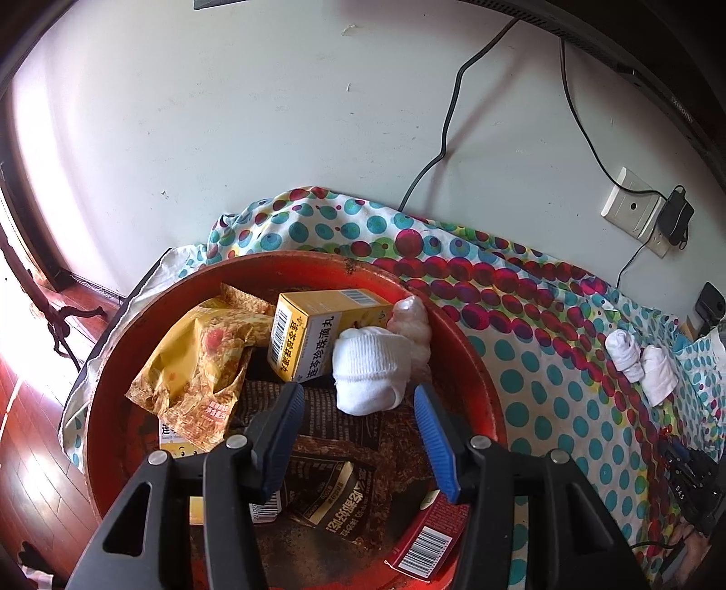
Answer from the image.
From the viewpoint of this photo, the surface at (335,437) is 15.0 centimetres away.
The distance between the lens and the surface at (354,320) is 18.1 centimetres.
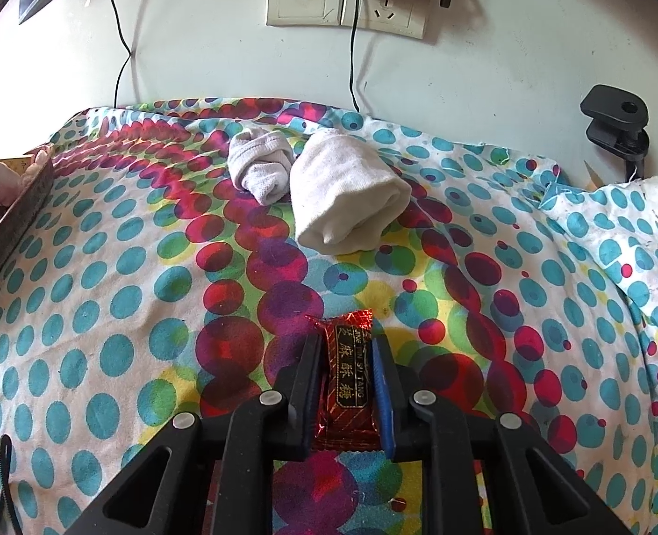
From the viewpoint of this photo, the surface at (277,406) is 7.3 centimetres away.
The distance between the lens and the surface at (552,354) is 12.9 centimetres.
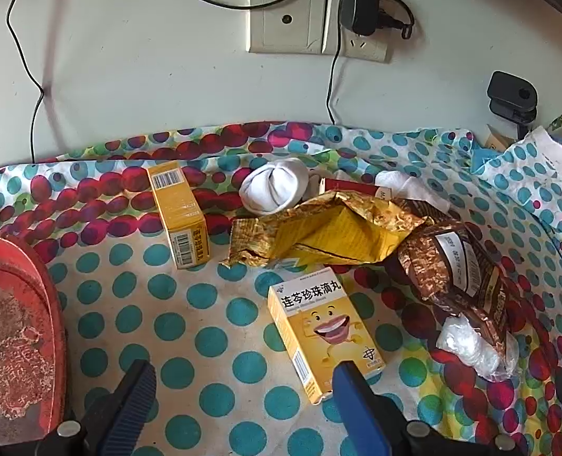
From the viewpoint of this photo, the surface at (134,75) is 31.1 centimetres away.
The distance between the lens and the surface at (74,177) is 31.1 centimetres.
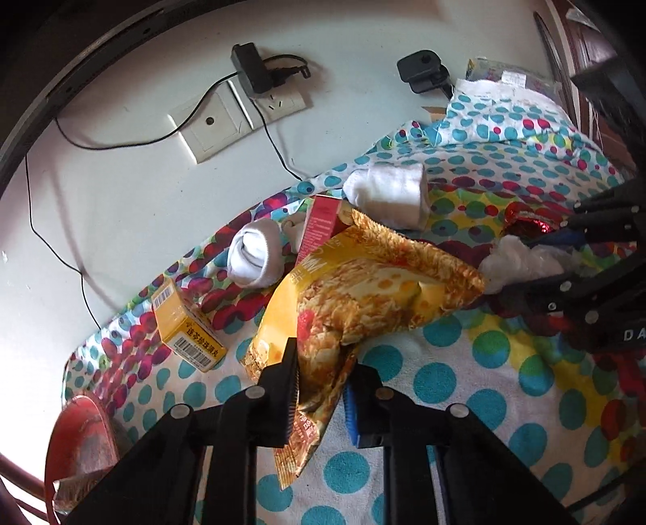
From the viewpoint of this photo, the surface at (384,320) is 9.0 centimetres away.
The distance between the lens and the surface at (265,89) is 21.6 centimetres.
